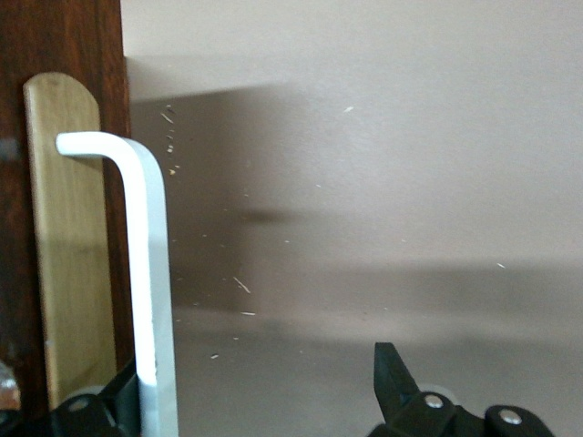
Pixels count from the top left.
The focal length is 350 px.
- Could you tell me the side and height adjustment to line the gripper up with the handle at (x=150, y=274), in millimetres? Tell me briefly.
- The end effector points straight at the handle at (x=150, y=274) after shifting 36mm left and 50mm up.
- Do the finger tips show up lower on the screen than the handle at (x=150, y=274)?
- Yes.
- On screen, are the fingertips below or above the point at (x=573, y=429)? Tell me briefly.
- In the image, the fingertips are above the point at (x=573, y=429).
